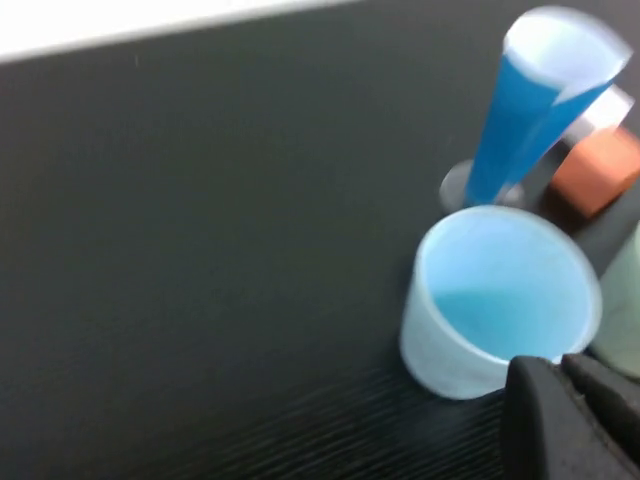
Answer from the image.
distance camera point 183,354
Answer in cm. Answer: 34.0 cm
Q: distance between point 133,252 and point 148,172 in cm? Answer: 6.3 cm
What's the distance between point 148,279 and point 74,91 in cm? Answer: 17.4 cm
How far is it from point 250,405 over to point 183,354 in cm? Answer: 4.9 cm
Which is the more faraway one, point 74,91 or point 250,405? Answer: point 74,91
